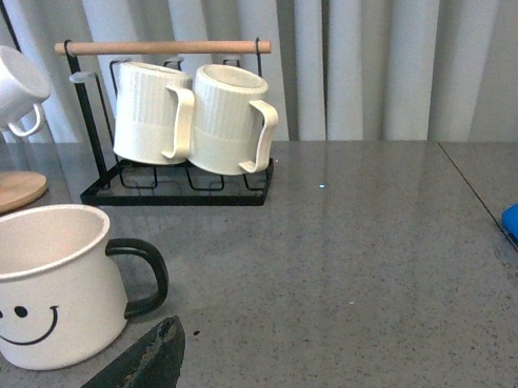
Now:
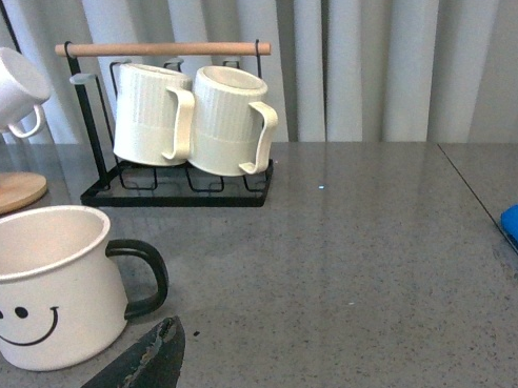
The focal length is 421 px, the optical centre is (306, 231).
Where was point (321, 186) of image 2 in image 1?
[322, 185]
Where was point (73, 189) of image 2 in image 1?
[73, 188]
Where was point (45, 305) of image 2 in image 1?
[45, 304]
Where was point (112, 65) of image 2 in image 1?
[111, 64]
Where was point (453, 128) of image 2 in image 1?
[454, 127]
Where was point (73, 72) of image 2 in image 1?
[72, 70]
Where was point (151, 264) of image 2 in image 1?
[151, 263]
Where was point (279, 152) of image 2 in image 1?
[279, 151]
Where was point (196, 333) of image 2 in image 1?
[196, 333]
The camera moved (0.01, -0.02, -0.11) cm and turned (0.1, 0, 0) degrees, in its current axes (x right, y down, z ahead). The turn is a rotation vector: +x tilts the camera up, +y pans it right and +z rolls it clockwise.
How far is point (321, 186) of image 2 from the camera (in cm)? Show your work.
In image 1: (322, 185)
Lens distortion: small
With the camera's turn undone = (322, 185) rotated by (-0.1, 0, 0) degrees = (322, 186)
Shift in x = 322 − 321 = 1 px, too small to triangulate
Depth ≈ 56.0 cm
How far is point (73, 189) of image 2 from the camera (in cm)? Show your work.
In image 1: (73, 188)
Lens distortion: small
With the camera's turn undone = (73, 188) rotated by (-0.1, 0, 0) degrees = (73, 189)
Shift in x = 73 − 73 = 0 px, too small to triangulate
Depth ≈ 56.4 cm
